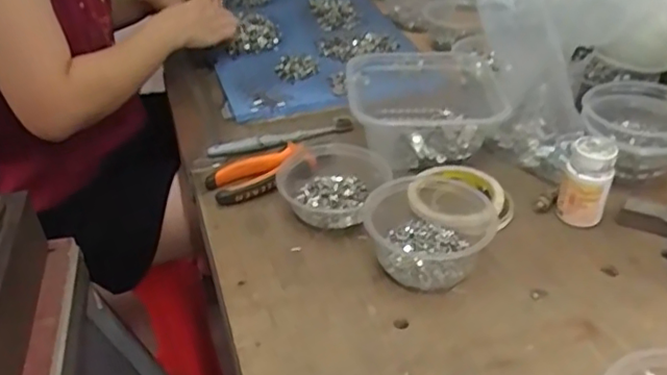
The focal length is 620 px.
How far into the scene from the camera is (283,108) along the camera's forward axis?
79.5 cm

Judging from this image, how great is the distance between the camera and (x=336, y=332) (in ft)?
1.709

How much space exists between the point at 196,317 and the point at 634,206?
0.892 m

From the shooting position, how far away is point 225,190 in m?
0.653

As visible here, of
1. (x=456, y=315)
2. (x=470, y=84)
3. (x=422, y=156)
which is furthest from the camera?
(x=470, y=84)

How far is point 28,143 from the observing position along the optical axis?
33.22 inches

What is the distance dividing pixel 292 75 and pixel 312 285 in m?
0.380

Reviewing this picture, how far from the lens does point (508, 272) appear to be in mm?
566

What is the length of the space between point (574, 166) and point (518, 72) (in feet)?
0.478

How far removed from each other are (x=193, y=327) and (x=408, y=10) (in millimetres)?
748

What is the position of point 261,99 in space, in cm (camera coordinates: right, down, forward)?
(-9.3, -11.3, 79.4)

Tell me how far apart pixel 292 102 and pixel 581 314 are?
0.435 meters

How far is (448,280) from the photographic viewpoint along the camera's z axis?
0.553 metres

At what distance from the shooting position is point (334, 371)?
48.9 centimetres

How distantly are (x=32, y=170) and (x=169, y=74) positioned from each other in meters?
0.243

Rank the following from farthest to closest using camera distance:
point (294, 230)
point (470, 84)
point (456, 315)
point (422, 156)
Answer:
1. point (470, 84)
2. point (422, 156)
3. point (294, 230)
4. point (456, 315)

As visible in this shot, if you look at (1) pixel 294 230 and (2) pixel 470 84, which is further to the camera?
(2) pixel 470 84

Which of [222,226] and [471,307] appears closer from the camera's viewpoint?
[471,307]

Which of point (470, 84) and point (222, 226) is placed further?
point (470, 84)

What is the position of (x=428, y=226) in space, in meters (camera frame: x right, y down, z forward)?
(0.092, 0.038, 0.596)

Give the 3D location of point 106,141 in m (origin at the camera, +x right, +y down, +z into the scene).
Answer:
(-0.325, -0.066, 0.888)

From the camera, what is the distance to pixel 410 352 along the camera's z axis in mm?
497

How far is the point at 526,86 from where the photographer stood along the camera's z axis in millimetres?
687
